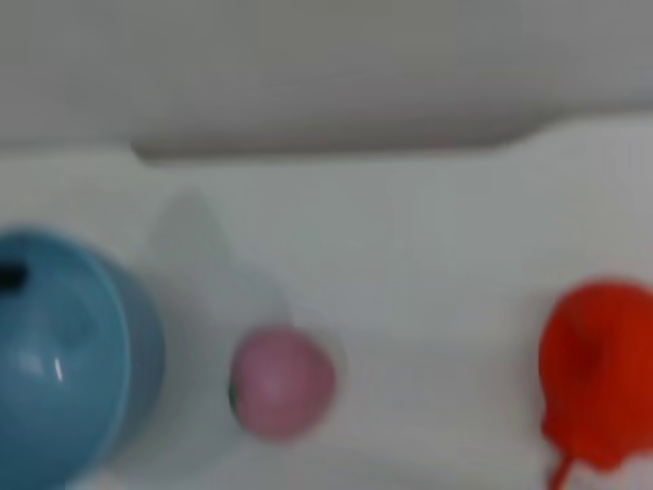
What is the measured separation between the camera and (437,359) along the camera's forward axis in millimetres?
356

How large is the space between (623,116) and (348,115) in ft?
0.608

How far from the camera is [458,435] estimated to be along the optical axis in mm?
335

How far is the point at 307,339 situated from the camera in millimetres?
371

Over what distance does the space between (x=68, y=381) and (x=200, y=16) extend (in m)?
0.242

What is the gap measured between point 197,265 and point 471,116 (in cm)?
22.8

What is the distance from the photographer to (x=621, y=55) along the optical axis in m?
0.349

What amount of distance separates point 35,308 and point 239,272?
5.25 inches

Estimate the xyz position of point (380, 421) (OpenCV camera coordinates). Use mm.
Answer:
(27, 100, 353)

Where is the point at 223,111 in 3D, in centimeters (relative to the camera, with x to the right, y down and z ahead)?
(-8.4, -10.3, 47.5)

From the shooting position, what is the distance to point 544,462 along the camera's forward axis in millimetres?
316

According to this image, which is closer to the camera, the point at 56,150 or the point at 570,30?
the point at 570,30

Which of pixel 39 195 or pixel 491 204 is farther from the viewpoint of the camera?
pixel 39 195

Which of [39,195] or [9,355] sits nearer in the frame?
[9,355]

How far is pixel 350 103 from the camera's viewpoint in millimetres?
442

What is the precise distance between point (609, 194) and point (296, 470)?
0.243m

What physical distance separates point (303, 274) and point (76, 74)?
219mm

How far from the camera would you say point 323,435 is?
36.0 centimetres

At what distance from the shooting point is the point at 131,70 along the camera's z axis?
43.6 cm

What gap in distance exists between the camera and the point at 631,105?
388 millimetres

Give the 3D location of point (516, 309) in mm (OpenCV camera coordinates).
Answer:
(104, 36, 352)
